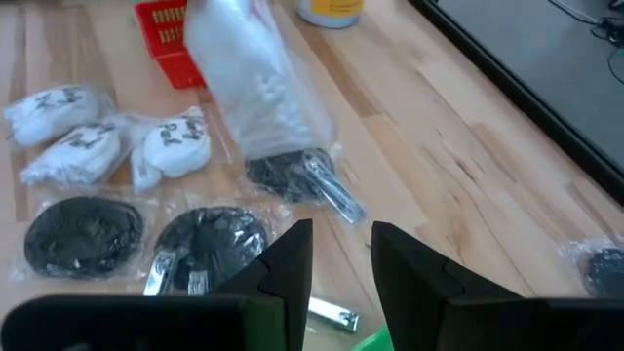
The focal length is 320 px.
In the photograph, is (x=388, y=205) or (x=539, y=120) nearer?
(x=388, y=205)

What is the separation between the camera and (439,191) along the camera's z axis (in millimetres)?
348

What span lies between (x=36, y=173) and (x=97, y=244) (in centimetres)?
9.3

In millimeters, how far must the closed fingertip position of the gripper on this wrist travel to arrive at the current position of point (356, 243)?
204

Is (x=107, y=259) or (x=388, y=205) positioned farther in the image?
(x=388, y=205)

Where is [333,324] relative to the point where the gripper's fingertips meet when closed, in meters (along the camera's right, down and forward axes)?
(0.007, 0.102, 0.151)

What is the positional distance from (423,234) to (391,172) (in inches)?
3.03

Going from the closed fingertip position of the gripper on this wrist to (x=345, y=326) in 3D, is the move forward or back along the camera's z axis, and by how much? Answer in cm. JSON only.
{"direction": "forward", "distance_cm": 14.8}

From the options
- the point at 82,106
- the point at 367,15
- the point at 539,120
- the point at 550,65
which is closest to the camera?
the point at 82,106

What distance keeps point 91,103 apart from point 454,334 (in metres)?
0.391

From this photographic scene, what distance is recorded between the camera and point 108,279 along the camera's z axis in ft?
0.857

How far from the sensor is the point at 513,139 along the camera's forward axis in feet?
1.318

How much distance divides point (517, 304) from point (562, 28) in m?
3.073

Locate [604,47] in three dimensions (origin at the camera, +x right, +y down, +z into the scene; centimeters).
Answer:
(203.2, -90.4, 219.6)

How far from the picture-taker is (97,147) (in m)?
0.297

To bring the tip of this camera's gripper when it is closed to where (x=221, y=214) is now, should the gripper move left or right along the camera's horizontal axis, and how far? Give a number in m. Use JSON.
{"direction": "left", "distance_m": 0.095}

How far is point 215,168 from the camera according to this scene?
0.333 m

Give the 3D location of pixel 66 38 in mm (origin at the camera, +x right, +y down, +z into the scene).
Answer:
(-326, -184, 418)

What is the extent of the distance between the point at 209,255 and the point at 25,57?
36.6 cm

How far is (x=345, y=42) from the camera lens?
18.77 inches

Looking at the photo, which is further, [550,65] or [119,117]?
[550,65]

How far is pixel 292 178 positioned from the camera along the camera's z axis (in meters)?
0.325

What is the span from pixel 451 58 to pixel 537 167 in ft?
0.680

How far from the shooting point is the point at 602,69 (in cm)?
205.0

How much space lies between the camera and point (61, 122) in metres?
0.308

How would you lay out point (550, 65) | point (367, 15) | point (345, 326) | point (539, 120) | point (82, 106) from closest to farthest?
point (345, 326)
point (82, 106)
point (539, 120)
point (367, 15)
point (550, 65)

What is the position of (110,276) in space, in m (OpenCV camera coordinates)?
(-0.168, 0.083, 0.262)
